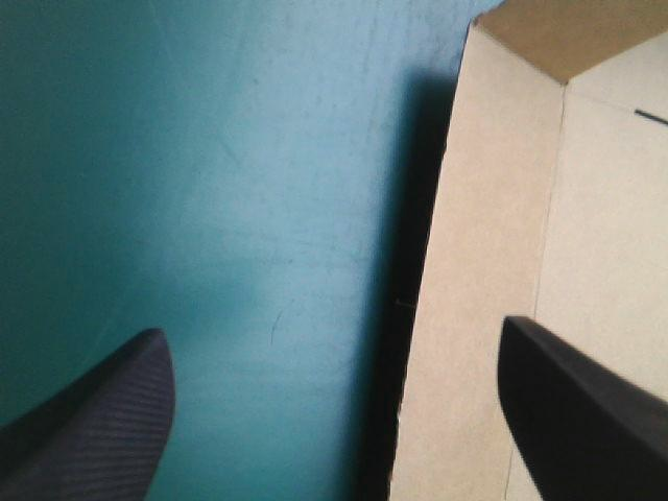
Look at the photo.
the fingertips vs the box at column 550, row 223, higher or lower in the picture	lower
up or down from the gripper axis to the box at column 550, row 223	down
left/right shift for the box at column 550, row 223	right: 13.3 centimeters
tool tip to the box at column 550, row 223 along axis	19.1 centimeters
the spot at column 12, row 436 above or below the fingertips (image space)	below
